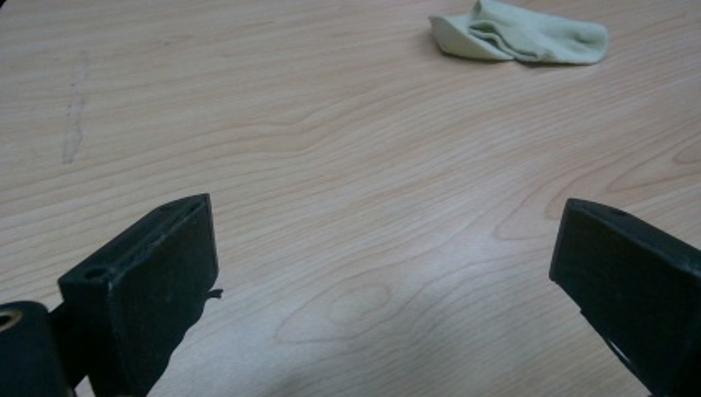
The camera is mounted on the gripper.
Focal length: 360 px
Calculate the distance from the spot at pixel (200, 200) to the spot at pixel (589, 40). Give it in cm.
Looks like 30.5 centimeters.
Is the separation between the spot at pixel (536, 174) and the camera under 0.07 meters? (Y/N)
N
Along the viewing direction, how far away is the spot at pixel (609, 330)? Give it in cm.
It's about 7.5 centimeters away.
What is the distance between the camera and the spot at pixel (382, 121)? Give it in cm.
21.2 centimeters, roughly.
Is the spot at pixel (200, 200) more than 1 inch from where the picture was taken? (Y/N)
Y
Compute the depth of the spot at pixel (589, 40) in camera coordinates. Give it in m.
Around 0.266 meters.
